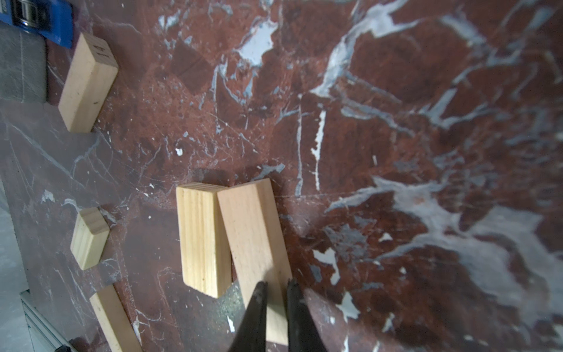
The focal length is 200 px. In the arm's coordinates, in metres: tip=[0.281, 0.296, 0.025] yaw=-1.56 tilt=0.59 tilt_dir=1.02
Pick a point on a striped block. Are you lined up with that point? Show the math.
Striped block: at (202, 240)
Where the gripper would land: (271, 290)
Error right in the picture ≈ -0.044 m
Error up in the picture ≈ 0.014 m
Picture right, in the arm's axes = (cos(yaw), sin(yaw)) = (cos(-1.56), sin(-1.56)) = (0.011, -1.000)
Picture up, in the arm's axes = (-sin(yaw), cos(yaw)) = (1.000, 0.011)
Move = error right × picture right + error up × picture up = -0.044 × (0.011, -1.000) + 0.014 × (1.000, 0.011) = (0.014, 0.044) m
Goal = tip + move = (0.281, 0.296) + (0.014, 0.044) = (0.295, 0.340) m
Length of the move = √(0.014² + 0.044²) = 0.046 m
Lined up (within 0.02 m)? 0.046 ≥ 0.02, so no
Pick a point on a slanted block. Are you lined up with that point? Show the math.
Slanted block: at (253, 232)
Where the gripper would land: (271, 290)
Error right in the picture ≈ -0.010 m
Error up in the picture ≈ 0.026 m
Picture right, in the arm's axes = (cos(yaw), sin(yaw)) = (cos(-1.56), sin(-1.56)) = (0.011, -1.000)
Picture up, in the arm's axes = (-sin(yaw), cos(yaw)) = (1.000, 0.011)
Move = error right × picture right + error up × picture up = -0.010 × (0.011, -1.000) + 0.026 × (1.000, 0.011) = (0.026, 0.010) m
Goal = tip + move = (0.281, 0.296) + (0.026, 0.010) = (0.307, 0.306) m
Length of the move = √(0.026² + 0.010²) = 0.028 m
Lined up (within 0.02 m)? 0.028 ≥ 0.02, so no
